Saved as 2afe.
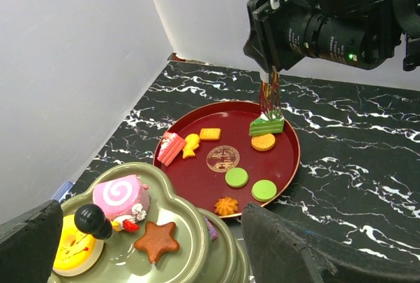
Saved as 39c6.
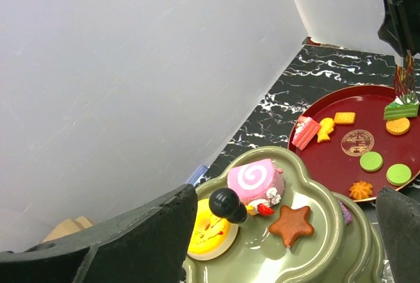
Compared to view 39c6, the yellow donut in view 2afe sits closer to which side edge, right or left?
Left
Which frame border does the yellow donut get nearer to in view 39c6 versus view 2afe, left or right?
Right
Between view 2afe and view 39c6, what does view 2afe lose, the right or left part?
Left
